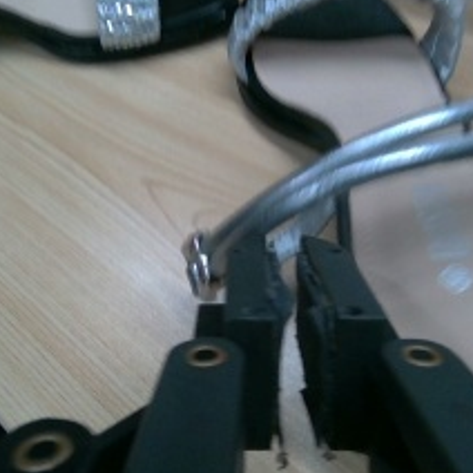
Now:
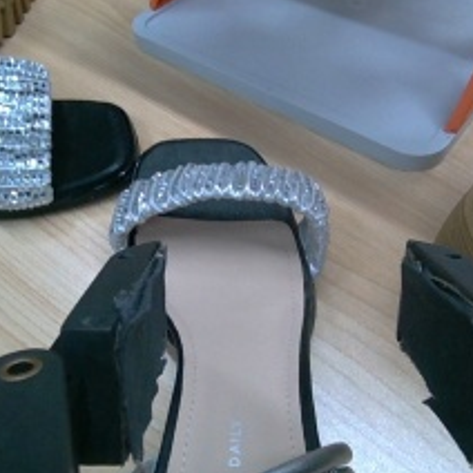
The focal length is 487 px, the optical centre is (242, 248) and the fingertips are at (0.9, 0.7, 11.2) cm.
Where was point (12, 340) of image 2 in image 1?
[132, 155]
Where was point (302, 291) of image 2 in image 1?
[437, 86]
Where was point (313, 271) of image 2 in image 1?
[444, 74]
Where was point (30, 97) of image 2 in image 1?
out of view
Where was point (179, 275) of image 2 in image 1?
[306, 81]
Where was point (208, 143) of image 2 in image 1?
out of view
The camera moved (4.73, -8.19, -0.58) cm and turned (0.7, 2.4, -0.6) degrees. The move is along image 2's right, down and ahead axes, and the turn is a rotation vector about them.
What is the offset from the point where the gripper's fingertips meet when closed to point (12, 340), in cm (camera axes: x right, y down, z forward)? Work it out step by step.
Same point in image 1: (132, 155)
Lens distortion: small
Corrected for the turn = (132, 155) rotated by (-0.7, -2.4, 0.6) degrees = (112, 159)
Disparity in y = 159 - 340 = -181 px
Pixels from centre = 159 - 248 = -89 px
Depth = (focal length * move down - pixels from centre * move ahead) / disparity = (487 * (-8.19) - (-89) * (-0.58)) / (-181) = (-3988.53 - 51.62) / (-181) = -4040.15 / (-181) = 22.3 cm
Right of the camera = (x - centre x) * depth / focal length = (12 - 242) * 22.3 / 487 = -10.5 cm
Down from the camera = (y - centre y) * depth / focal length = (340 - 248) * 22.3 / 487 = 4.2 cm
From the fingertips = (right, down, depth) - fingertips = (-10.5, 4.2, 22.3) - (0.9, 0.7, 11.2) = (-11.4, 3.5, 11.1) cm
Is that point where the fingertips would close? no
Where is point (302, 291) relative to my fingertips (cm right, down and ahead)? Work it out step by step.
Same point in image 1: (437, 86)
Lens distortion: small
Corrected for the turn = (437, 86) rotated by (-0.7, -2.4, 0.6) degrees = (415, 97)
Disparity in y = 97 - 291 = -194 px
Pixels from centre = 97 - 248 = -151 px
Depth = (focal length * move down - pixels from centre * move ahead) / disparity = (487 * (-8.19) - (-151) * (-0.58)) / (-194) = (-3988.53 - 87.58) / (-194) = -4076.11 / (-194) = 21.0 cm
Right of the camera = (x - centre x) * depth / focal length = (302 - 242) * 21.0 / 487 = 2.6 cm
Down from the camera = (y - centre y) * depth / focal length = (291 - 248) * 21.0 / 487 = 1.9 cm
From the fingertips = (right, down, depth) - fingertips = (2.6, 1.9, 21.0) - (0.9, 0.7, 11.2) = (1.7, 1.2, 9.8) cm
Is that point where the fingertips would close? no
